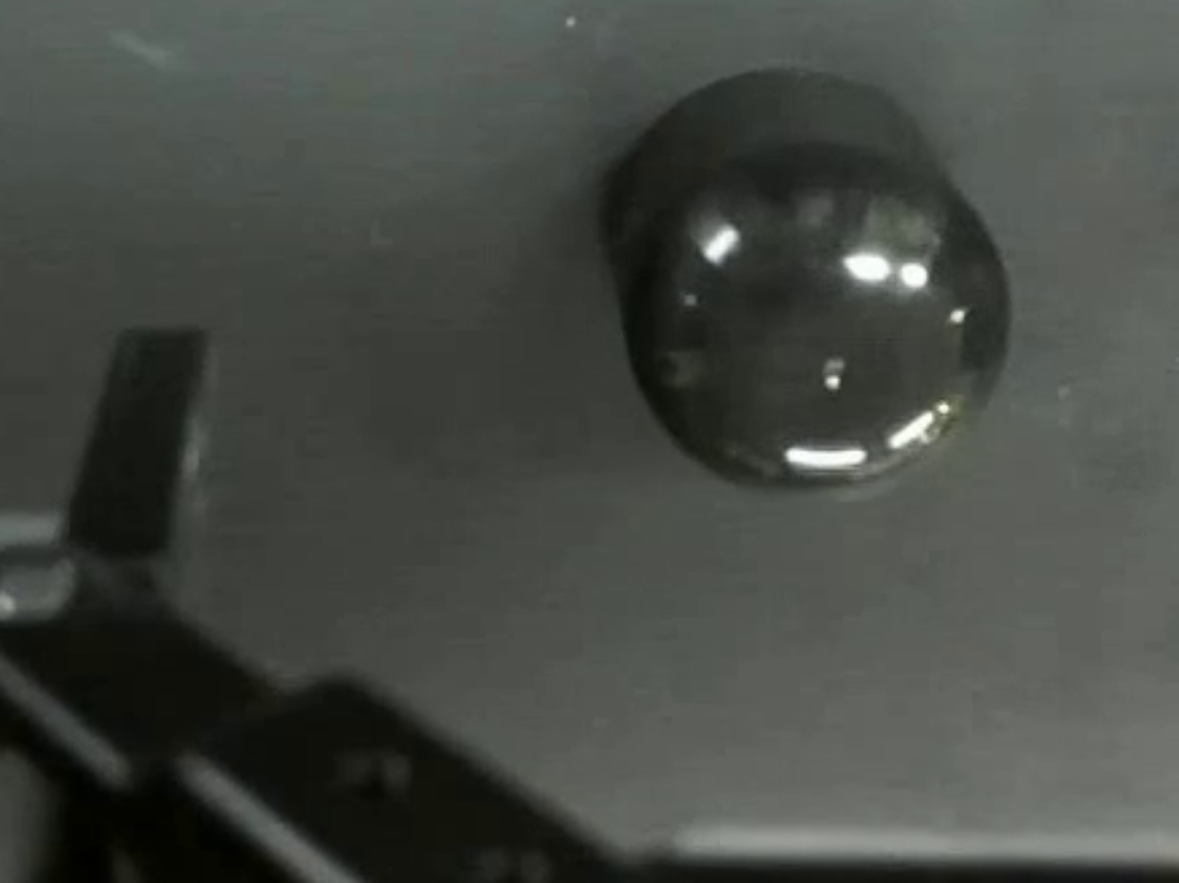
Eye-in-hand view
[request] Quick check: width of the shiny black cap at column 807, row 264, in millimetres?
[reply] Approx. 48 mm.
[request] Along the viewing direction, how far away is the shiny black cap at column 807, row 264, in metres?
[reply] Approx. 0.256 m.
